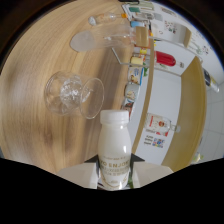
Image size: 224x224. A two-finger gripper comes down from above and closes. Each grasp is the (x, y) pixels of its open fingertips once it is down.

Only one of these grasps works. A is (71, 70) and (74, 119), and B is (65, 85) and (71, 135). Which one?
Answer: A

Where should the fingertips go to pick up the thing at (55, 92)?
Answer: [[72, 121], [81, 68]]

